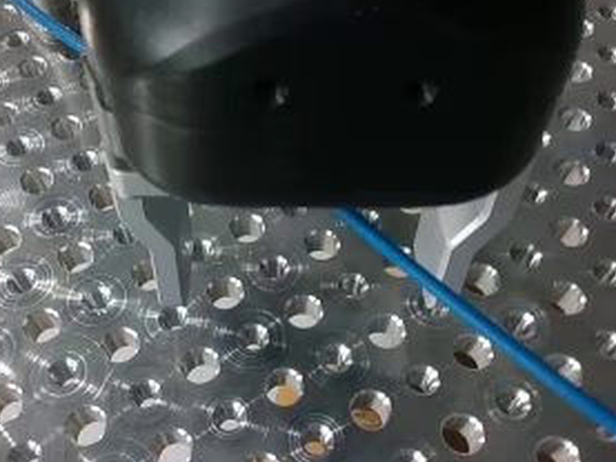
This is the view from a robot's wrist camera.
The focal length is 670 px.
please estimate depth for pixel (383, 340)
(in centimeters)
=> 16.2cm from the camera.
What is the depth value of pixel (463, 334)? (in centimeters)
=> I'd say 16.4cm.
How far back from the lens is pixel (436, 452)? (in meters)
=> Estimated at 0.148m.
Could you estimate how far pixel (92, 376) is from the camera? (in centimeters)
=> Approximately 15.3cm.
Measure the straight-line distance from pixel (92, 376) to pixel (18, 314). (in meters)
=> That's roughly 0.026m.
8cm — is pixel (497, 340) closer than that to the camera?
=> no
